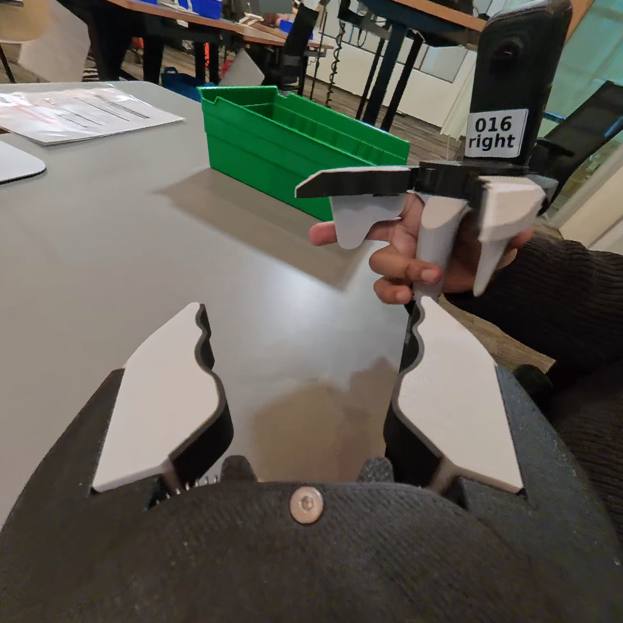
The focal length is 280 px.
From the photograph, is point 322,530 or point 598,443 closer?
point 322,530

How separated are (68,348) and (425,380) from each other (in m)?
0.24

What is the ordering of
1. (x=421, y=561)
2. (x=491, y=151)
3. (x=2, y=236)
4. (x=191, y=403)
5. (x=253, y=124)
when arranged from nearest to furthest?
(x=421, y=561), (x=191, y=403), (x=491, y=151), (x=2, y=236), (x=253, y=124)

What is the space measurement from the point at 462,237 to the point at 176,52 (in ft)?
19.96

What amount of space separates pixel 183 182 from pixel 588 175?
4.33 meters

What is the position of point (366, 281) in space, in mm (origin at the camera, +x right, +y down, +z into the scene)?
(69, -37, 350)

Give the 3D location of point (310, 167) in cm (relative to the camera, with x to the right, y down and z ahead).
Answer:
(-0.2, -19.5, 38.1)

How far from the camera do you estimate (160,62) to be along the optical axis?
2327mm

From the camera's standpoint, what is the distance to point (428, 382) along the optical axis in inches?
3.09

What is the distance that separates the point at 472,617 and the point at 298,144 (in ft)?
1.38

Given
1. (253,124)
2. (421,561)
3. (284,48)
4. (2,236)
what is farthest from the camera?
(284,48)

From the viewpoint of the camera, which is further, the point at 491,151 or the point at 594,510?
the point at 491,151

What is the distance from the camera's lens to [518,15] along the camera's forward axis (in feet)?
0.53

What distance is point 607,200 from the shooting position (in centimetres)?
264.2

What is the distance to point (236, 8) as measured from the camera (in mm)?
3266

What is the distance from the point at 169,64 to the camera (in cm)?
378.9

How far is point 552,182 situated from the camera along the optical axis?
0.15 m

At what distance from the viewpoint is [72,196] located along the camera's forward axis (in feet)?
1.05

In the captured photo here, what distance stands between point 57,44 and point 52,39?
0.03m

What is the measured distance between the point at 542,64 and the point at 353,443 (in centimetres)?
26.8

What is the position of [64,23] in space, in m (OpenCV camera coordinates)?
(-1.575, -1.827, 1.796)

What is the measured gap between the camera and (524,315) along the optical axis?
0.29 metres

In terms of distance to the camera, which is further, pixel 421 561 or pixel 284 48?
pixel 284 48
